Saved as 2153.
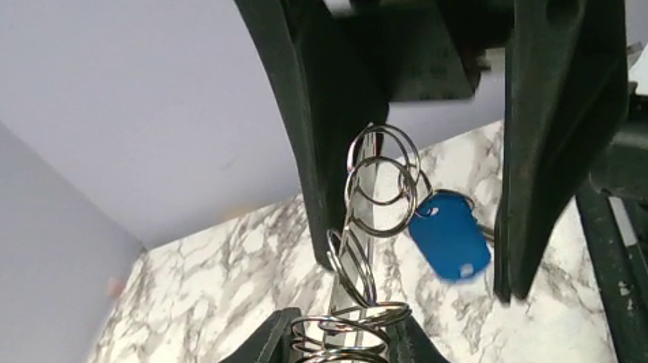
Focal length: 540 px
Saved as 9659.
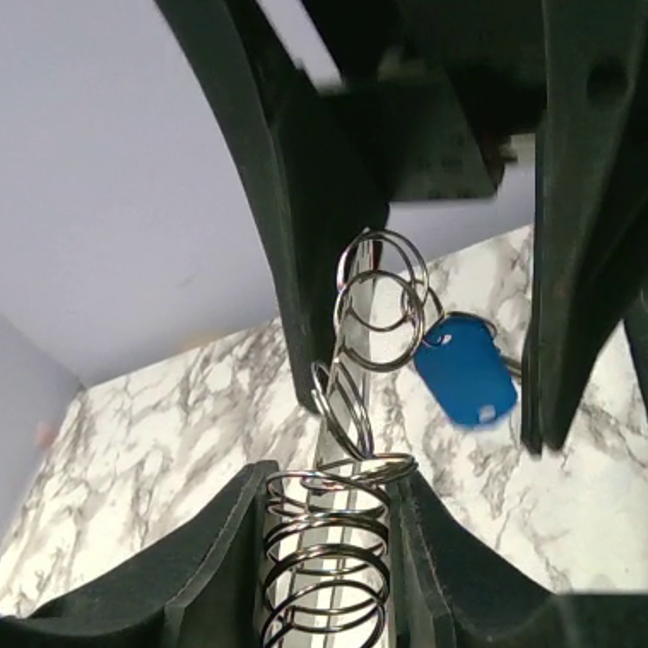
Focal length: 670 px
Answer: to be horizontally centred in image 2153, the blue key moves left.
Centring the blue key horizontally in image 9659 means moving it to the left.
